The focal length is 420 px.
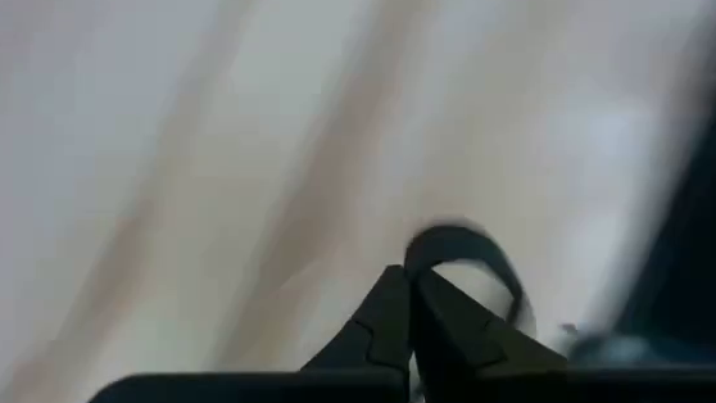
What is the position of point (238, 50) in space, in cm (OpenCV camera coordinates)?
(-4.2, -5.3, 14.7)

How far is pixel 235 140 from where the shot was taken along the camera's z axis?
15.1 centimetres

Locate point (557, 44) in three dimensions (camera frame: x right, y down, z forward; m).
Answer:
(0.091, -0.072, 0.187)

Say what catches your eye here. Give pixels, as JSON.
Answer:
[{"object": "black rubber band", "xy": [472, 248]}]

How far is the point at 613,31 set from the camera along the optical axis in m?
0.196

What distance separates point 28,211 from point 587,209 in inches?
9.26

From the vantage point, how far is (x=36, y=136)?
132mm

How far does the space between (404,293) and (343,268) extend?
0.289 feet

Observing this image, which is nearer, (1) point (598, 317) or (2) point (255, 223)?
(2) point (255, 223)

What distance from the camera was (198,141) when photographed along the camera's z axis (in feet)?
0.483

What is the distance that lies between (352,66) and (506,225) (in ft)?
0.334

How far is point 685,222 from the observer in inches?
9.09

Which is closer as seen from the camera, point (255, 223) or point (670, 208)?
point (255, 223)

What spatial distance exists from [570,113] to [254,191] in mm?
150

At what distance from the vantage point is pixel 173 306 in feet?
0.503

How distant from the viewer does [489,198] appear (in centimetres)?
18.9

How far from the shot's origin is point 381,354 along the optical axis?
0.061 metres
